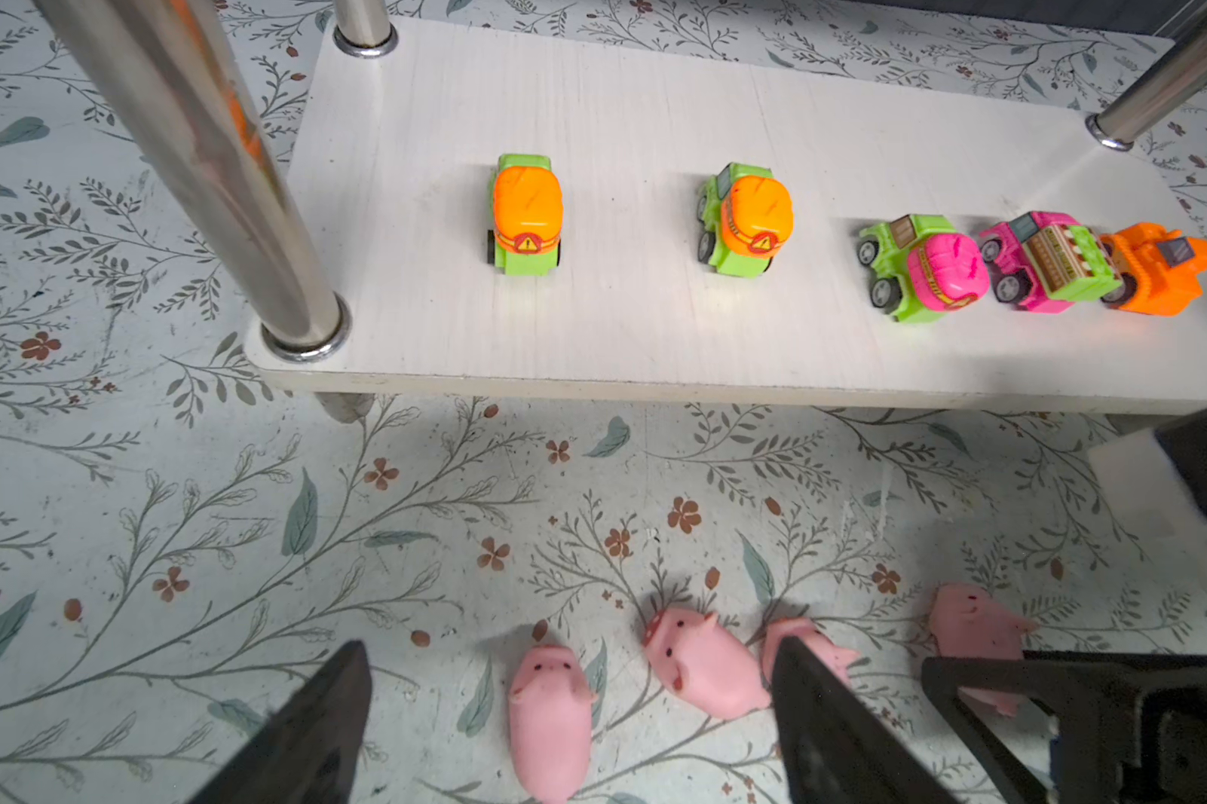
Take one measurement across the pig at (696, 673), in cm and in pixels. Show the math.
Physical size ~ 3.3 cm
Opposite edges: (673, 694), (737, 639)
Size in pixels = sqrt((737 - 673)**2 + (694 - 639)**2) = 84 px
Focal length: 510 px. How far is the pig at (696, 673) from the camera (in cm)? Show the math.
Distance = focal length * physical size / size in pixels = 510 * 3.3 / 84 = 20.0 cm
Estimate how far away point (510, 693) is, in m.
0.192
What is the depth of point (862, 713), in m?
0.074
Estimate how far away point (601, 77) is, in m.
0.274
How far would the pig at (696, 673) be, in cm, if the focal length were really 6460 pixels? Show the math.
Distance = focal length * physical size / size in pixels = 6460 * 3.3 / 84 = 253.8 cm
